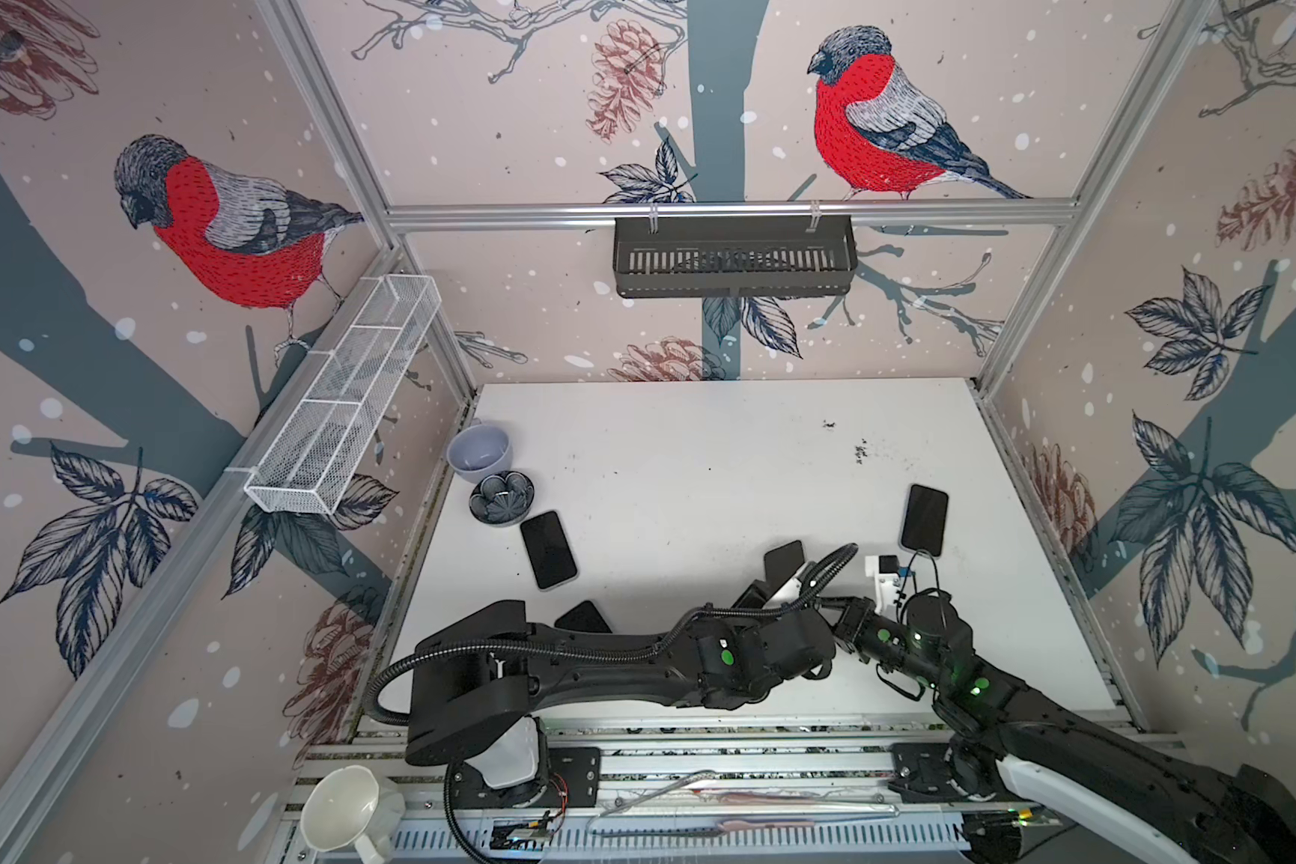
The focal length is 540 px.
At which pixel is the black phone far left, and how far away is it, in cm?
(553, 562), 95.8 cm
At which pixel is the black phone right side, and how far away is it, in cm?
(924, 523), 98.8 cm
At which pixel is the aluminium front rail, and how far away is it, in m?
(817, 790), 0.737 m
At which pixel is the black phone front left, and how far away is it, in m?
(584, 615), 0.894 m
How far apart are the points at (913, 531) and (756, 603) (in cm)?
41.8
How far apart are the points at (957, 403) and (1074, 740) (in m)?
0.799
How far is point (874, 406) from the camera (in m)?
1.227
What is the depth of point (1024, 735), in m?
0.573
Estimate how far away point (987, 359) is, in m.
1.239
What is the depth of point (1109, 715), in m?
0.819
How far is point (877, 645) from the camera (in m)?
0.712
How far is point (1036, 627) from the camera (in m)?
0.890
